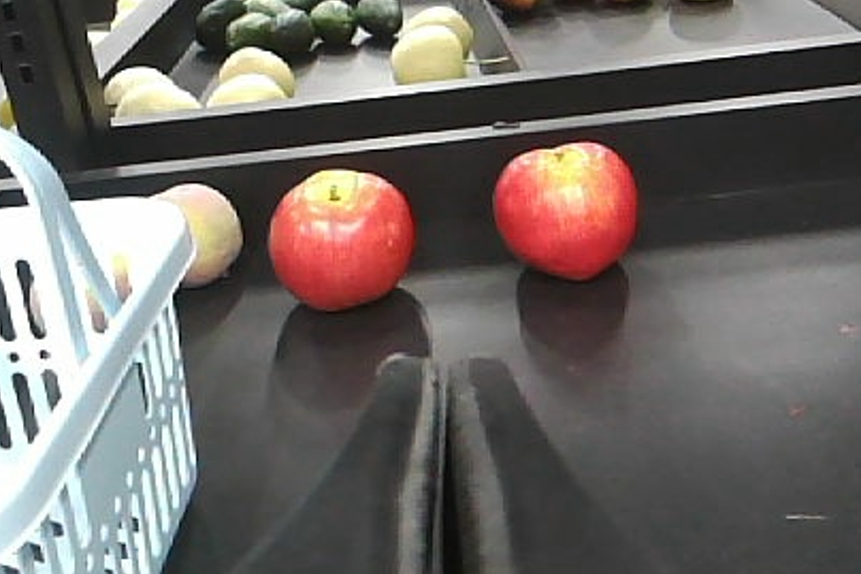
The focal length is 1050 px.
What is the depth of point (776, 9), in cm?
127.2
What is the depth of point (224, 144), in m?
0.919
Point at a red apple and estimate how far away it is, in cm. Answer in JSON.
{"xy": [565, 203], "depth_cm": 68.7}
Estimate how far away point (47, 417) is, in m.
0.577
